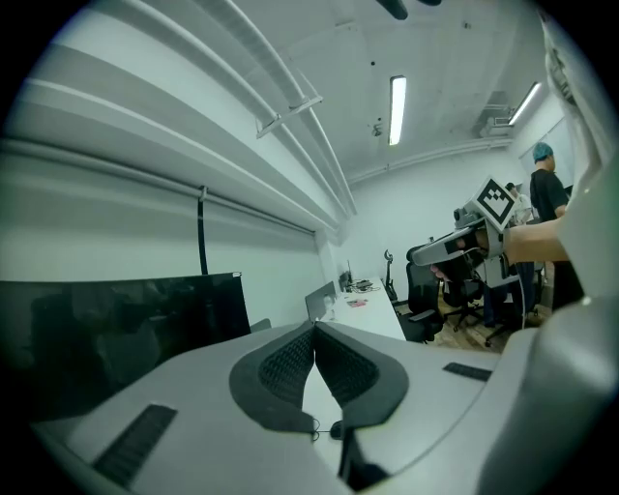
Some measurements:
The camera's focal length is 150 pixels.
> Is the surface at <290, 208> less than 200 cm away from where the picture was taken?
Yes
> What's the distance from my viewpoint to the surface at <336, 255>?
About 2.491 m
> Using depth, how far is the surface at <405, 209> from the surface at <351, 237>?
About 1.236 m
